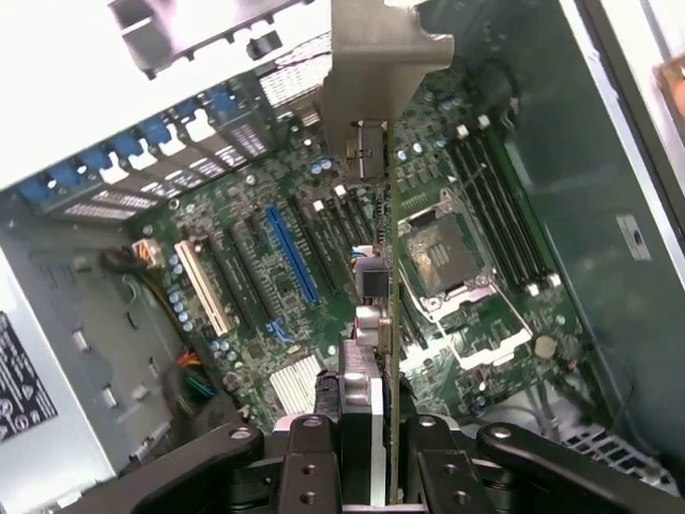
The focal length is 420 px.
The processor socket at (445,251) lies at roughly 0.368 m from the camera.
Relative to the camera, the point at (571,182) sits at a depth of 0.293 m.
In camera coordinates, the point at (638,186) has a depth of 0.224 m.
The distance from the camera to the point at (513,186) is 0.367 m.
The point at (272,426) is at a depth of 0.375 m.
